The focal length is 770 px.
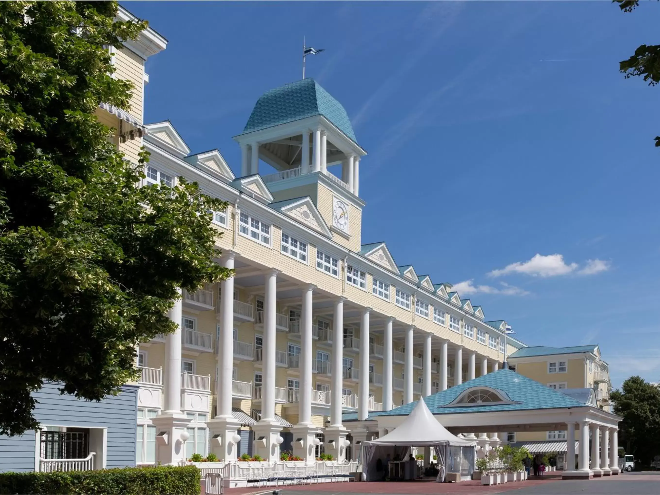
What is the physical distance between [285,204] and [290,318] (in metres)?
11.5

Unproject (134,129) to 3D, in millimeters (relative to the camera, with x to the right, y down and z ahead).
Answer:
(-6119, -3693, 24261)

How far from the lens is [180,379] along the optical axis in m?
39.1

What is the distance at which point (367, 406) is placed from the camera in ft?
179

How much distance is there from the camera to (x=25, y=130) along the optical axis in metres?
14.8

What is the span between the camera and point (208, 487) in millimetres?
28434

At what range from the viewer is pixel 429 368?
210 ft

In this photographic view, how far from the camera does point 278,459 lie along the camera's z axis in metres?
42.4

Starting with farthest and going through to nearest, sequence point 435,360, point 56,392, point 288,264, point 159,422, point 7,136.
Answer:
point 435,360 → point 288,264 → point 159,422 → point 56,392 → point 7,136

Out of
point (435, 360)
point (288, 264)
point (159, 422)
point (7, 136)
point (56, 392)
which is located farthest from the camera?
point (435, 360)

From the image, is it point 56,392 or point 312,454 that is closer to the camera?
point 56,392

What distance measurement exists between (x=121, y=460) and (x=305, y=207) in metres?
24.6

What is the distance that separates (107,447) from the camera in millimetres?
23932

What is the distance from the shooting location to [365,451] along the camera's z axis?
42814 millimetres

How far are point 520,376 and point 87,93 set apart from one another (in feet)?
133

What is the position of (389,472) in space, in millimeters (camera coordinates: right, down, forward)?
(3348, 12781, 43972)

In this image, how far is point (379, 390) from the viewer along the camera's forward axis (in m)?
65.2

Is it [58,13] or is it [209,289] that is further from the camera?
[209,289]

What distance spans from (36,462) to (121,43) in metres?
11.7

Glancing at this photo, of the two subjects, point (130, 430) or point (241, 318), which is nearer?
point (130, 430)

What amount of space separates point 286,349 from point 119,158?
3700cm

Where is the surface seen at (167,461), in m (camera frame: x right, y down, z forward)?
(-7.22, 9.53, 34.46)

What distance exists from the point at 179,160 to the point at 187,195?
2020cm
